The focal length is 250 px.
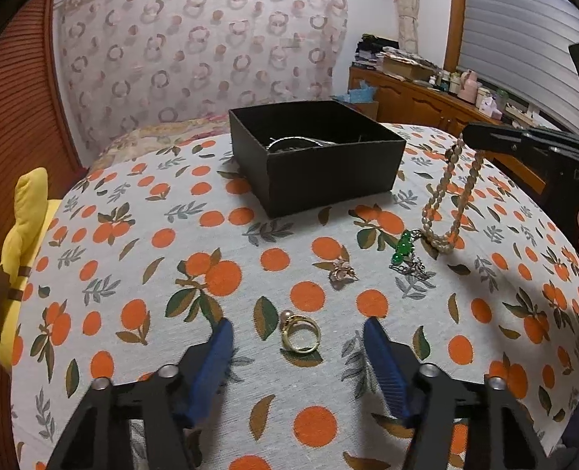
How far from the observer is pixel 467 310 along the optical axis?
0.449ft

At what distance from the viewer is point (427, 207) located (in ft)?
0.611

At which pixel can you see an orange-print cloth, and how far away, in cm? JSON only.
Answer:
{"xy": [177, 266], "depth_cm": 16.2}

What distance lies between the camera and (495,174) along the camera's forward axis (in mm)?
310

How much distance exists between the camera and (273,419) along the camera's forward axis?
95mm

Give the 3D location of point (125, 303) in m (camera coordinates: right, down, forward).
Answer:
(-0.112, 0.043, 0.138)

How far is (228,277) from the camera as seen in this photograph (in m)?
0.156

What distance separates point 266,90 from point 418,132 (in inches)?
72.78

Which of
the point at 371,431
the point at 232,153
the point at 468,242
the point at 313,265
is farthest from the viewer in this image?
the point at 232,153

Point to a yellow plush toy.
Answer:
(23, 242)

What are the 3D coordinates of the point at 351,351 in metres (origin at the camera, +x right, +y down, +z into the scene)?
(0.034, 0.063, 0.122)

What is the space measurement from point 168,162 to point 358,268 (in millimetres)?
252

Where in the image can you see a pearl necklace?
(449, 197)

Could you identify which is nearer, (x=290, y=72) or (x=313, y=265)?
(x=313, y=265)

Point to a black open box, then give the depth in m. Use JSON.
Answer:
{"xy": [319, 161], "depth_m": 0.175}

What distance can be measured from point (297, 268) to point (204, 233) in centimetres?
7.8

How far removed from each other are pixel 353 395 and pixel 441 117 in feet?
5.519

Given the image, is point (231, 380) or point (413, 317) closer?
point (231, 380)

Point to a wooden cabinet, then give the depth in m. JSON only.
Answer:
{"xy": [421, 100], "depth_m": 1.340}

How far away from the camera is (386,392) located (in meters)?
0.074

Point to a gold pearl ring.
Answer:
(300, 334)

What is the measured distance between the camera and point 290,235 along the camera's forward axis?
0.606ft

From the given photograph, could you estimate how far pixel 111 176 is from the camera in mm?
264
